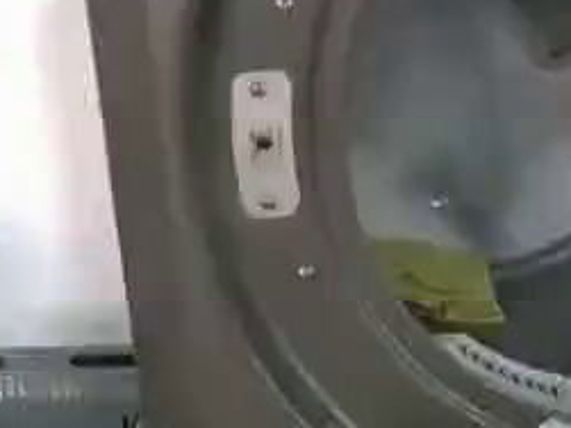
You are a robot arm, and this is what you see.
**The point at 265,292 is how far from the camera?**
Roughly 4.0 centimeters from the viewpoint.

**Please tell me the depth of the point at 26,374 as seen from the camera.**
About 9.6 centimeters.

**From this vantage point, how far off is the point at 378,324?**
4.1 centimeters from the camera.

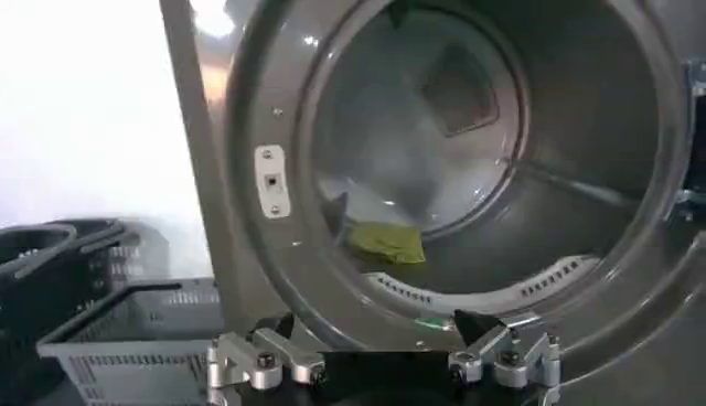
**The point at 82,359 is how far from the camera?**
Roughly 7.2 centimeters from the viewpoint.

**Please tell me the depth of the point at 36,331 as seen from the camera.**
About 8.4 centimeters.

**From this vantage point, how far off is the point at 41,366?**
8.5 centimeters from the camera.

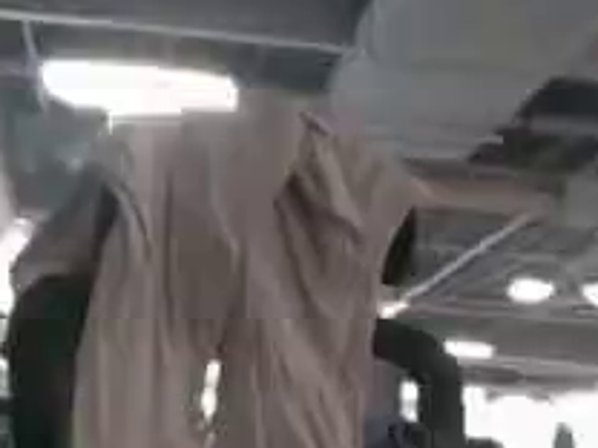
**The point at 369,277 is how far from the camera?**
Roughly 91.7 centimeters from the viewpoint.

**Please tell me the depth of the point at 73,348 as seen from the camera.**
About 80.0 centimeters.

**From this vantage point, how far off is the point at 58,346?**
80.2 centimeters from the camera.

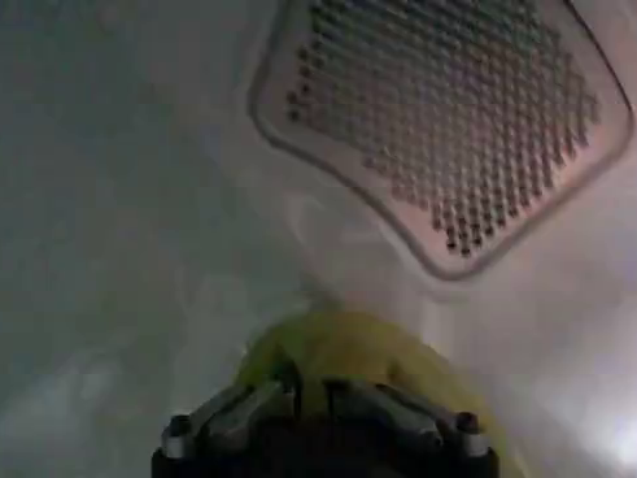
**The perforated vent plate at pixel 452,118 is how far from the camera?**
Roughly 15.6 centimeters from the viewpoint.

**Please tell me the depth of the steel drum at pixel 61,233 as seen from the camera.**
About 15.5 centimeters.

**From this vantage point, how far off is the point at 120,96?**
14.4 centimeters from the camera.

